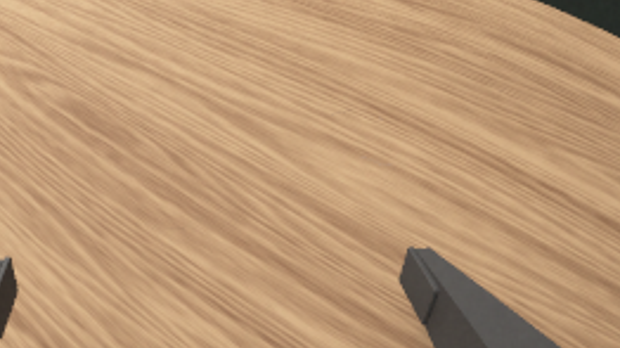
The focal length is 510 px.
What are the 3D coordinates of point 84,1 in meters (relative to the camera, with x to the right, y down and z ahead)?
(-0.102, -0.080, 0.209)

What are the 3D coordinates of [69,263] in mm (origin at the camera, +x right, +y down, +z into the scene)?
(-64, 26, 126)

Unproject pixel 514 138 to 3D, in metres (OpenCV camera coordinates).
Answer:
(0.070, -0.010, 0.166)

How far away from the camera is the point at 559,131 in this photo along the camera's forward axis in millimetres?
170

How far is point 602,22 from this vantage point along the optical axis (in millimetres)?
390

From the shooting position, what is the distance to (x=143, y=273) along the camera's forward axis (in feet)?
0.418

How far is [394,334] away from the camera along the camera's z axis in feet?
0.401

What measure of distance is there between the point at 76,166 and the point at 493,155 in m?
0.133

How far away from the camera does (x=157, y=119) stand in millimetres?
163

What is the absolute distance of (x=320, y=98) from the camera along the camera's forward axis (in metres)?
0.173

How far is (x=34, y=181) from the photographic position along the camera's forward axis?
0.468ft

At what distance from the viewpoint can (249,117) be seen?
0.166 meters

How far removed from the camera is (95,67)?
179 millimetres
